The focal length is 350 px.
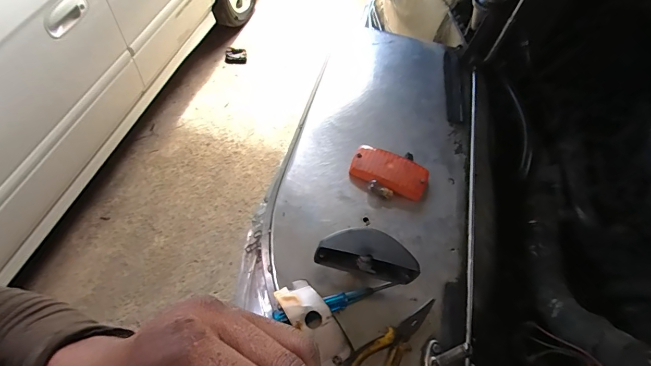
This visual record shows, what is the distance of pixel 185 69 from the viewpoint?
2.194 m

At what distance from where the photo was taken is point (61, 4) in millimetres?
1083

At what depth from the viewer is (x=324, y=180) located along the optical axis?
0.622m

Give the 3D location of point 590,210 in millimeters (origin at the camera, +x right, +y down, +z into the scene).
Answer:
(585, 60, 779)

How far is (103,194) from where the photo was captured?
1.622m

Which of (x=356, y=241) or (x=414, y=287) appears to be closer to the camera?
(x=356, y=241)

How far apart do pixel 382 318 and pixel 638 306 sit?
0.693m

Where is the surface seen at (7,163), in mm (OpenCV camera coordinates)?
(-989, -59, 1100)

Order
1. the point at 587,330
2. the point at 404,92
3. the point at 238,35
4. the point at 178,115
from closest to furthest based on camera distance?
the point at 587,330
the point at 404,92
the point at 178,115
the point at 238,35

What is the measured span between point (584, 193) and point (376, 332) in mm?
666

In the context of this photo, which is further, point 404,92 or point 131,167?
point 131,167

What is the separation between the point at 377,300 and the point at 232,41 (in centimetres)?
230.4

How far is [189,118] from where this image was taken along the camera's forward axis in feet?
6.516

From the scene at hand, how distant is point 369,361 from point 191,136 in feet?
5.446

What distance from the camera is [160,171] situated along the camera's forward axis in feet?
5.715

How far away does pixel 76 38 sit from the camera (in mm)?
1218

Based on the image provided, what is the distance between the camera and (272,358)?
5.73 inches

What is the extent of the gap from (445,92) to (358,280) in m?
0.470

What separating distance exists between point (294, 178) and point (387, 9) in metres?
1.116

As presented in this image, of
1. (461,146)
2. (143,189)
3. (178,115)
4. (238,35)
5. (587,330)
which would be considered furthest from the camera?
(238,35)

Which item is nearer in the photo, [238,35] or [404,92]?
[404,92]

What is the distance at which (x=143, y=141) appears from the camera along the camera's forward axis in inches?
72.72

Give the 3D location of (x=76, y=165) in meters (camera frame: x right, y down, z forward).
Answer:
(-0.989, -0.071, 1.403)
